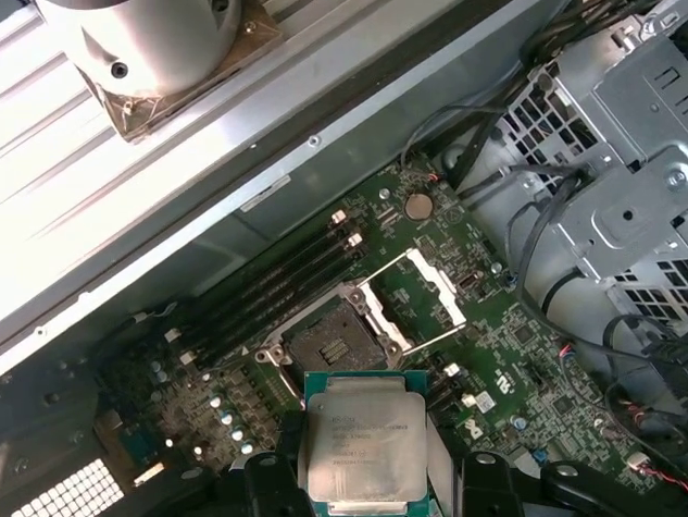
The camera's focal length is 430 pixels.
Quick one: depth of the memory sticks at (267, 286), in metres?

0.323

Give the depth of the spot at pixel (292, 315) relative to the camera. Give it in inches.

12.7

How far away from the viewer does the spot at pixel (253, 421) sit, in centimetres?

31.5

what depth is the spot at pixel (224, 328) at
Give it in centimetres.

32.1

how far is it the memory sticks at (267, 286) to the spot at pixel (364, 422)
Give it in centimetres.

18.5

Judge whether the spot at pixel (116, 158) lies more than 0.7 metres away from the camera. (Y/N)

N.

